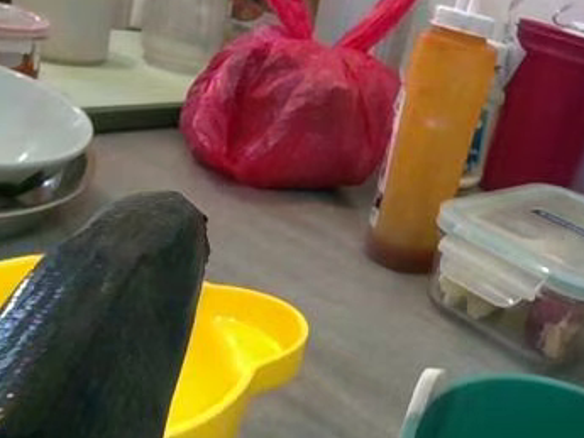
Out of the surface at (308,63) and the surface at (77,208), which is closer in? the surface at (77,208)
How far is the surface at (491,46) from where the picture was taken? 407 millimetres
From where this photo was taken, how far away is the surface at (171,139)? 610 millimetres
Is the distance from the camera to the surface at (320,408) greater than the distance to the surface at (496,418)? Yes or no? yes
